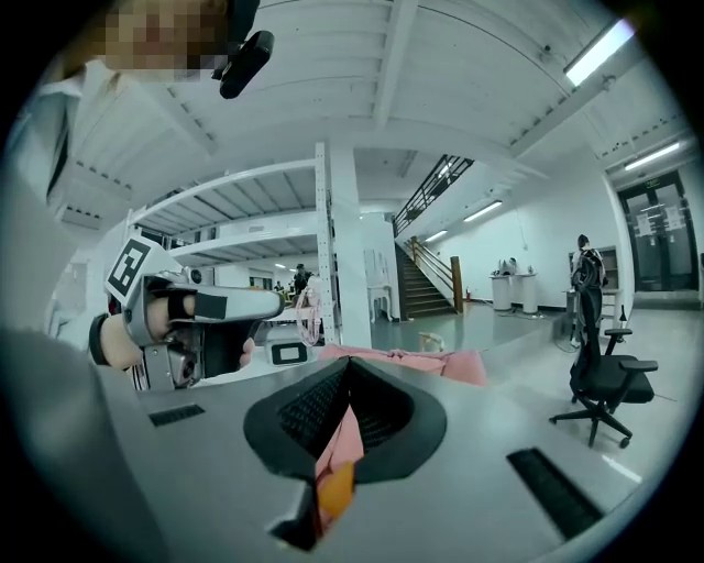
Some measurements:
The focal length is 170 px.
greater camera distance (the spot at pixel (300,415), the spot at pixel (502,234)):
the spot at pixel (502,234)
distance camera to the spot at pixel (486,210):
2.91 m
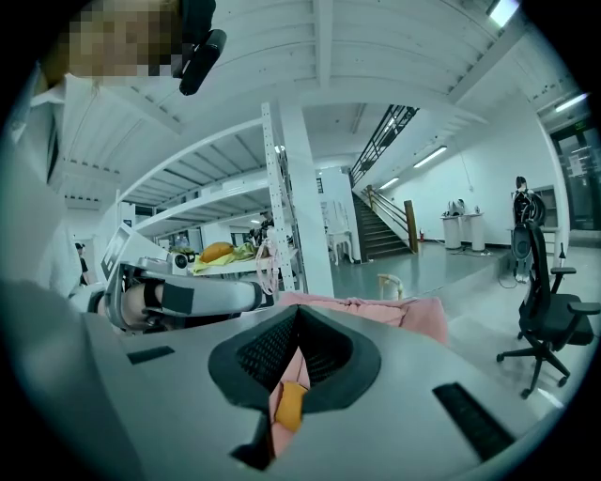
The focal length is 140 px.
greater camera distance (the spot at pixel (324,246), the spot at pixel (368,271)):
the spot at pixel (368,271)
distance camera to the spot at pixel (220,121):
1.32 m
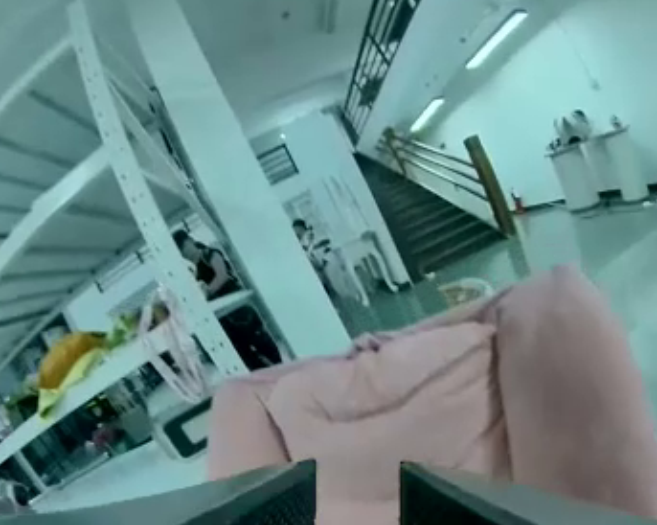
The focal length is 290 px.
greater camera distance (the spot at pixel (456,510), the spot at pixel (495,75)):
the spot at pixel (495,75)
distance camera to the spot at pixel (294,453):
0.40 m
